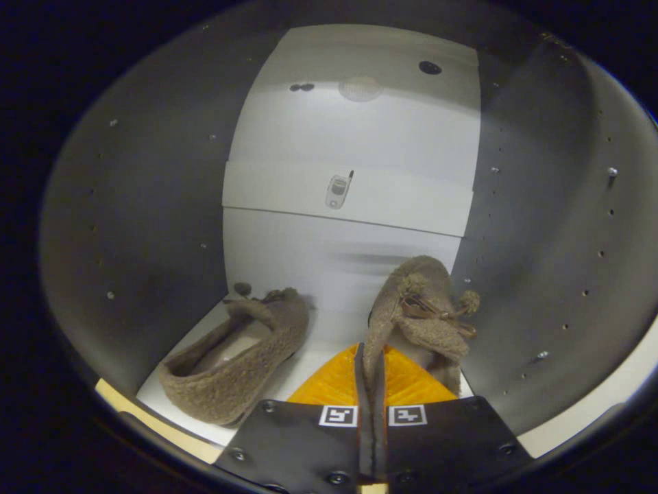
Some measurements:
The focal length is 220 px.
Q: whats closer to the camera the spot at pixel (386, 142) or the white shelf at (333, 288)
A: The spot at pixel (386, 142).
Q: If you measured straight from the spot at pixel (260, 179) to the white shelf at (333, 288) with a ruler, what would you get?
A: Approximately 21.4 cm.
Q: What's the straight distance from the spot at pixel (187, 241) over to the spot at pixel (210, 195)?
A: Approximately 8.0 cm.
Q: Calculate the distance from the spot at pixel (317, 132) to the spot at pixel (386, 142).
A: Approximately 9.4 cm.
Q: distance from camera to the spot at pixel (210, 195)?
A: Approximately 28.2 cm.
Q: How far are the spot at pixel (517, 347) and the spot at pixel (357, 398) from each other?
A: Approximately 17.2 cm.
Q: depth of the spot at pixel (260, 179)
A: Approximately 29.3 cm.
